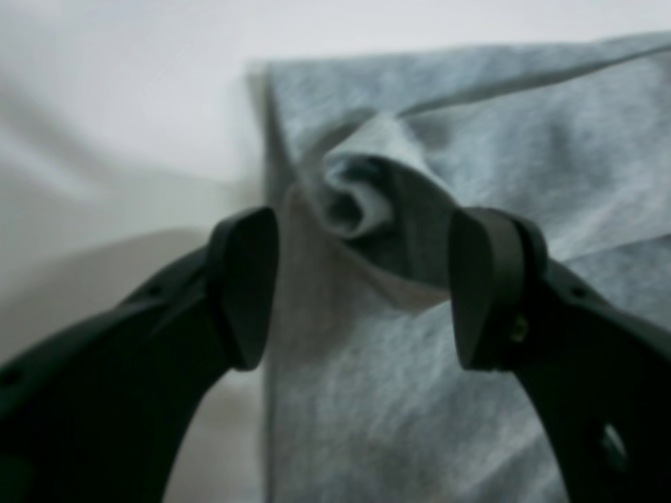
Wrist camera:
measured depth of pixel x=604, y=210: 11.7cm
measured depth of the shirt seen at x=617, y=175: 11.7cm
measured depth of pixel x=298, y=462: 14.3cm
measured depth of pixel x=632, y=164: 11.9cm
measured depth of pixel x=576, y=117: 12.0cm
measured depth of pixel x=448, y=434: 13.1cm
